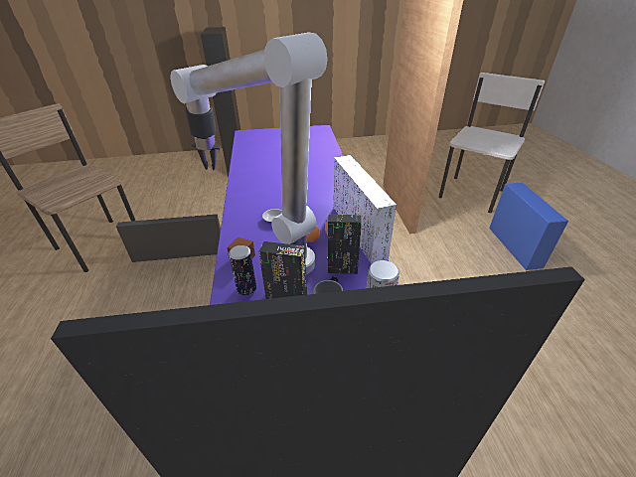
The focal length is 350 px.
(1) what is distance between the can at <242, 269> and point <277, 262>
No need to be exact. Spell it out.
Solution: eleven centimetres
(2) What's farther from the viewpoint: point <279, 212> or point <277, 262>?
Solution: point <279, 212>
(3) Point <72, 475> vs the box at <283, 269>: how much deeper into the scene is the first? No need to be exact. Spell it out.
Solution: forty-nine centimetres
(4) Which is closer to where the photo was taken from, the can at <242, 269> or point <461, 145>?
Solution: the can at <242, 269>
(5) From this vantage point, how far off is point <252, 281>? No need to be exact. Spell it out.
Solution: ninety centimetres
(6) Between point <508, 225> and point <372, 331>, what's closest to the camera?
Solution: point <372, 331>
